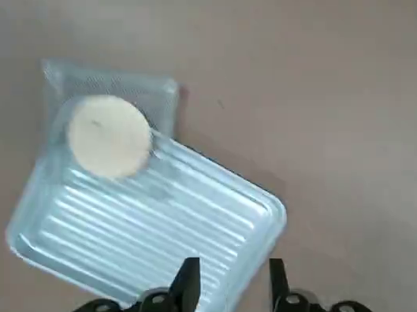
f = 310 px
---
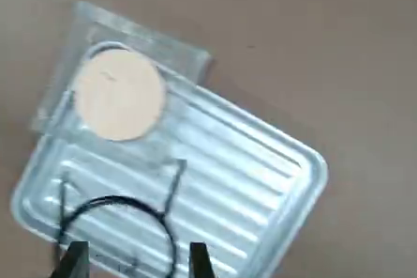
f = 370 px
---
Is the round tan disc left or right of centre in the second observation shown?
left
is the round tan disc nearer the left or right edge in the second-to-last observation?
left
